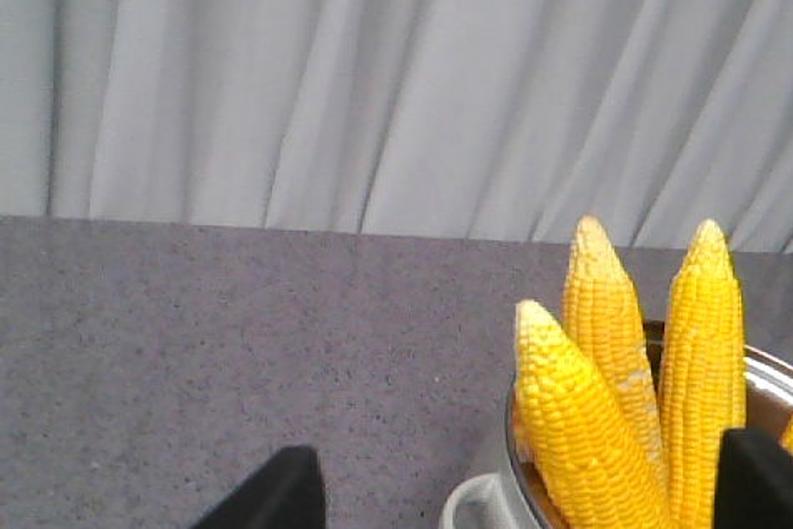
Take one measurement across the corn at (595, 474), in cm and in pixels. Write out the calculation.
True size ≈ 4.3 cm
Endpoints: (552, 496), (642, 452)
Size in the image = √((642 - 552)² + (496 - 452)²) = 100 px
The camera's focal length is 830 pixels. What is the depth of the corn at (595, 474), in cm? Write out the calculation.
Distance from the camera = focal length × true size / size in the image = 830 × 4.3 / 100 = 35.7 cm
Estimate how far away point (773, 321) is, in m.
0.86
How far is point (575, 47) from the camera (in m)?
0.74
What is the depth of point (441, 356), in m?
0.64
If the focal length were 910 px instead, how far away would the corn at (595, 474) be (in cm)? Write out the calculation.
Distance from the camera = focal length × true size / size in the image = 910 × 4.3 / 100 = 39.1 cm
